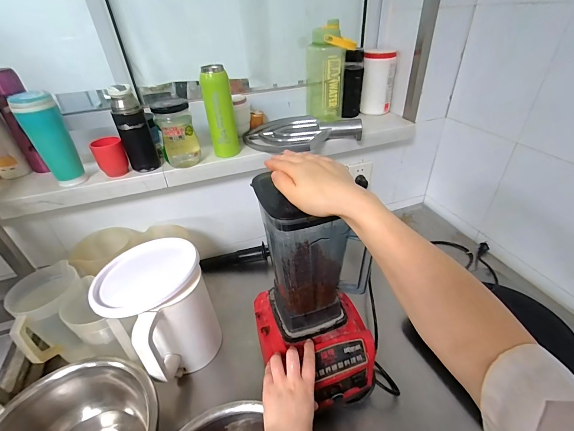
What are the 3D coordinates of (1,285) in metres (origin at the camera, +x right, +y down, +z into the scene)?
(-0.842, 0.205, 0.861)

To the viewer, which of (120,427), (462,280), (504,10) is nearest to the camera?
(462,280)

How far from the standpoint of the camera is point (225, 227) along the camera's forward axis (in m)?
0.99

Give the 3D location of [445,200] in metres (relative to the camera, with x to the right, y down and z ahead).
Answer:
(0.581, -0.056, 1.071)

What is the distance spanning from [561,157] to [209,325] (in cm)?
90.8

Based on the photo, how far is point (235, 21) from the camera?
81.5 cm

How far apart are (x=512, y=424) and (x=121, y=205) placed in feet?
3.07

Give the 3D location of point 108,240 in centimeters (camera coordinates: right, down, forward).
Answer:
(-48.8, 6.9, 79.7)

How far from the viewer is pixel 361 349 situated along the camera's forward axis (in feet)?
1.72

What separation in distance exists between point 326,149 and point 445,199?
513 mm

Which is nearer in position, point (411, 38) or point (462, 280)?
point (462, 280)

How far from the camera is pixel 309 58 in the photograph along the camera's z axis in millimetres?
863

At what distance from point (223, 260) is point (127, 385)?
42.3cm

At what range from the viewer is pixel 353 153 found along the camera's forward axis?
0.99m

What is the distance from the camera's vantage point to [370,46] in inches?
37.69

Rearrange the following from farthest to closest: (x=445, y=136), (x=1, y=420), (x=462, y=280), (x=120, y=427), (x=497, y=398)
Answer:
(x=445, y=136) → (x=120, y=427) → (x=1, y=420) → (x=462, y=280) → (x=497, y=398)

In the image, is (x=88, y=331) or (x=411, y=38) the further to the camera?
(x=411, y=38)

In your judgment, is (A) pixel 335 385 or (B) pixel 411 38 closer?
(A) pixel 335 385

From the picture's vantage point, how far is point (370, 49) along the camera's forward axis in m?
0.96

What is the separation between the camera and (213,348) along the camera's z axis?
685 millimetres

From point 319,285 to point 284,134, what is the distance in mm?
505

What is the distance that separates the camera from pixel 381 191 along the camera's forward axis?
1061 mm

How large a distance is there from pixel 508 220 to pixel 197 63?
1.01 m
